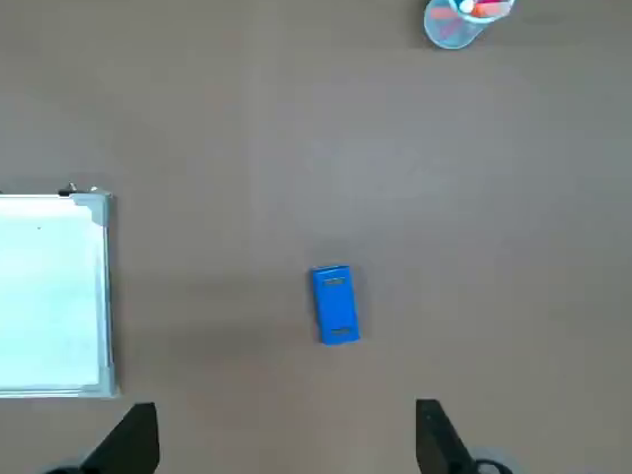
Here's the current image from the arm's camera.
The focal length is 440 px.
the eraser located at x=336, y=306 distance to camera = 61.6cm
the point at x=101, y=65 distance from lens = 61.8cm
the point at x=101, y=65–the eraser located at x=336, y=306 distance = 47.4cm
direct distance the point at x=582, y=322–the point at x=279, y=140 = 53.7cm
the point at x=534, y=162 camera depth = 65.1cm
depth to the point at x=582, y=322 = 66.6cm
